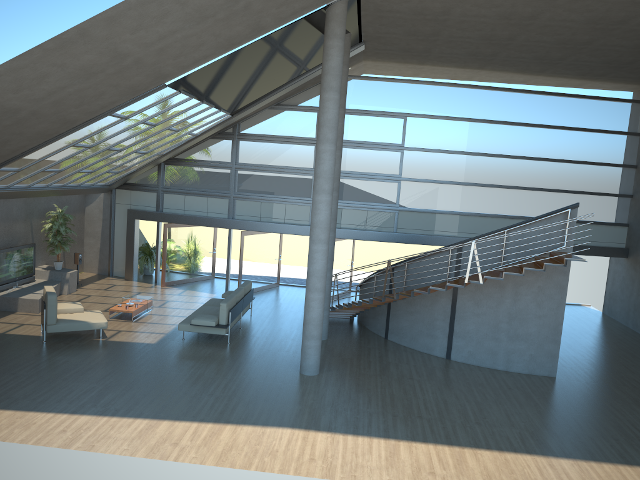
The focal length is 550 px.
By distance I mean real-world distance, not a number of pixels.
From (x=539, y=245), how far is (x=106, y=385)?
8.63 meters

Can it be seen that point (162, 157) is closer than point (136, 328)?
No

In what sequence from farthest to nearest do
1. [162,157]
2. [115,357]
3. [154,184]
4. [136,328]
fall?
[154,184] > [162,157] > [136,328] > [115,357]

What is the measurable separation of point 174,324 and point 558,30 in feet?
35.0

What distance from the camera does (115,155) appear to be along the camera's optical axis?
45.3 feet

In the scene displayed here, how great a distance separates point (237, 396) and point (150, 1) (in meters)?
6.17

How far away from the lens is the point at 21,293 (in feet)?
45.0

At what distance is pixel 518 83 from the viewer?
17472 millimetres

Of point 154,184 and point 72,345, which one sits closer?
point 72,345

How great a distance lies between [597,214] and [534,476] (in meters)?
11.7

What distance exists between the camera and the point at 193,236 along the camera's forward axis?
18.0 meters

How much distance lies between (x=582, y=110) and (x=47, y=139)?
14451 mm

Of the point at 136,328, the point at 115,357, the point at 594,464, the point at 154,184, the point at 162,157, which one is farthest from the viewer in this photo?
the point at 154,184

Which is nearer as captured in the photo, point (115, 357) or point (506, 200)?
point (115, 357)

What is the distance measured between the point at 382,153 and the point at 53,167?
28.8 feet

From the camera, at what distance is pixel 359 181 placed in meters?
16.4

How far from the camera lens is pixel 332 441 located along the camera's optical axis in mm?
8031

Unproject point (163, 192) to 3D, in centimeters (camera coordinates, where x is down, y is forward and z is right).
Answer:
(-150, 1737, -491)

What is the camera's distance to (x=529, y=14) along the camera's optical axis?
10.5 metres

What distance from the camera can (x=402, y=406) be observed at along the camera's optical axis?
9.46 meters

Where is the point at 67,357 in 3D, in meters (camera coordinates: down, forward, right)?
(2.24, 10.56, -4.80)

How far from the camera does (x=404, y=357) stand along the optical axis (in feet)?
39.7

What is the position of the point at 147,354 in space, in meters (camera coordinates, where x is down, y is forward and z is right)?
(2.28, 11.09, -3.46)
